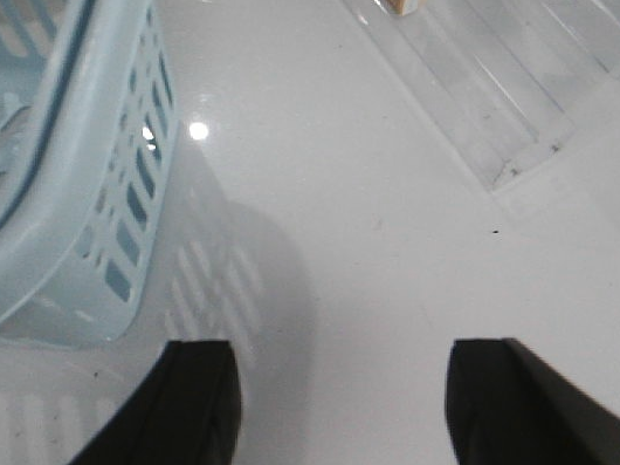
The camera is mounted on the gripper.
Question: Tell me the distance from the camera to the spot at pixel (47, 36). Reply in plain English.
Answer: In camera coordinates, the spot at pixel (47, 36) has a depth of 34.9 cm.

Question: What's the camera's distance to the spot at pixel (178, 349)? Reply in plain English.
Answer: Along the camera's viewing axis, the spot at pixel (178, 349) is 10.9 cm out.

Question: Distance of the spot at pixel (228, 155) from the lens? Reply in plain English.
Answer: The range from the camera to the spot at pixel (228, 155) is 36.9 cm.

